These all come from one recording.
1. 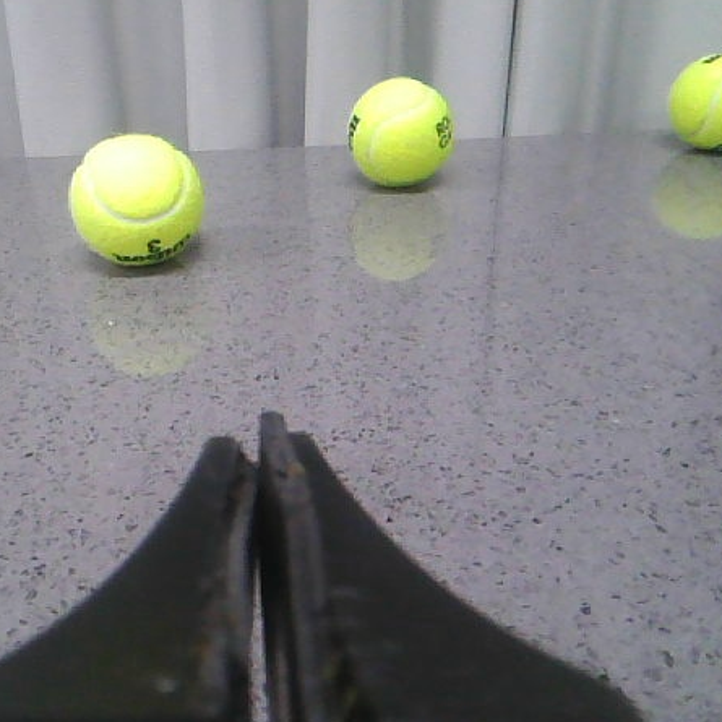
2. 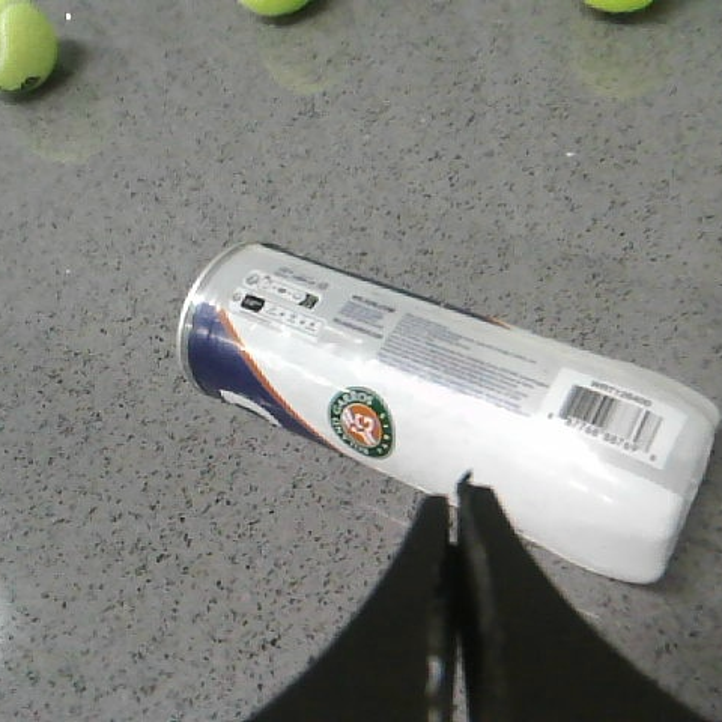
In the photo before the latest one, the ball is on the left.
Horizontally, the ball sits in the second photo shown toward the left.
